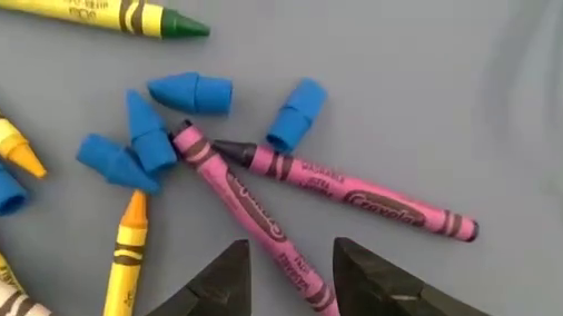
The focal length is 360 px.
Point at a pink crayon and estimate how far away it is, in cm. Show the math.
Position in the image: (305, 174)
Edges: (214, 143), (477, 234)
Apparent span = sqrt((477 - 214)^2 + (234 - 143)^2) = 278 px
Real span ≈ 9.2 cm
Distance from the camera = focal length * real span / apparent span = 360 * 9.2 / 278 = 11.9 cm
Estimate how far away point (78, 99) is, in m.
0.11
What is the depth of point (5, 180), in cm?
10.2
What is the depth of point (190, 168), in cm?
11.4
